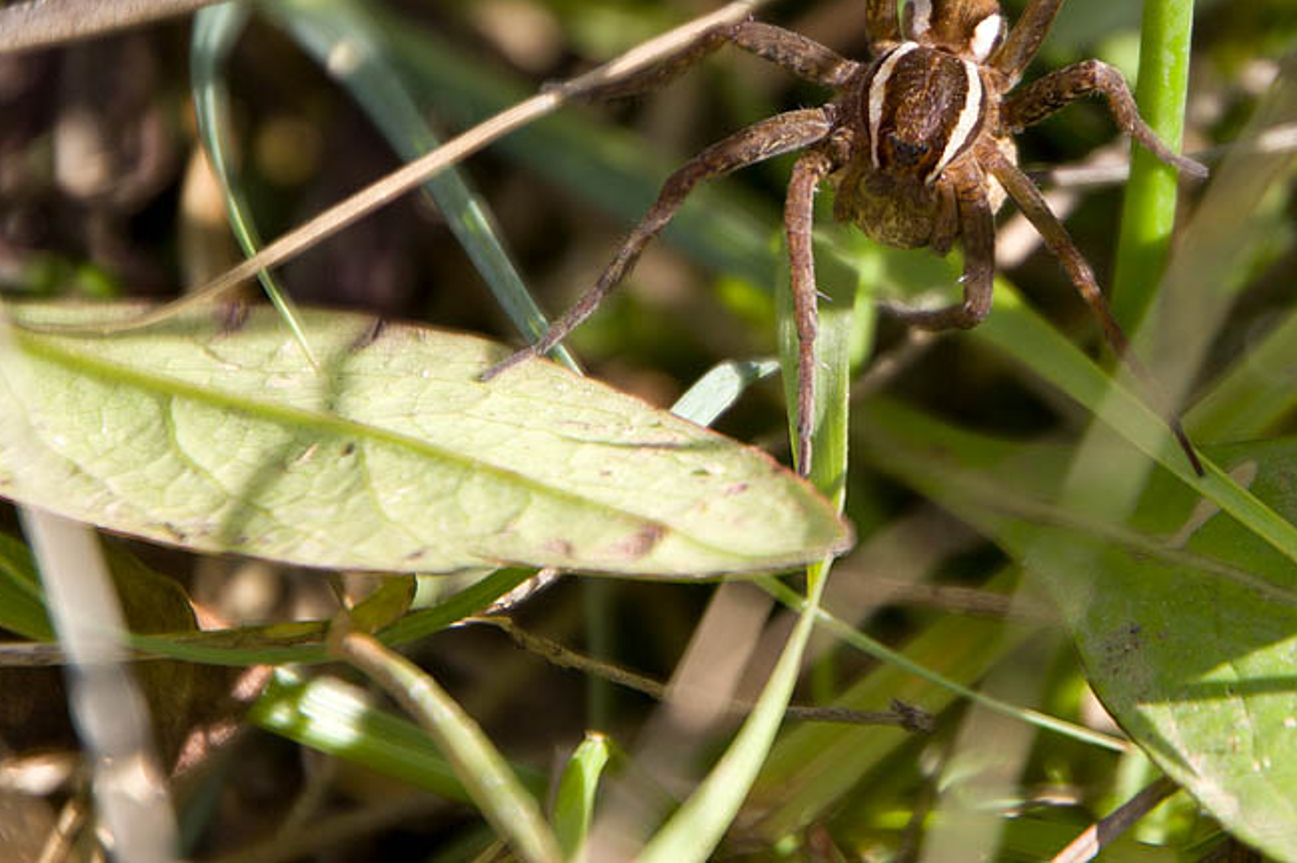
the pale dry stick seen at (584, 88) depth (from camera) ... 132 mm
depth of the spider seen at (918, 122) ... 134 mm
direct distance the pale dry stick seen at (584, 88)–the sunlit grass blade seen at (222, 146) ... 22 mm
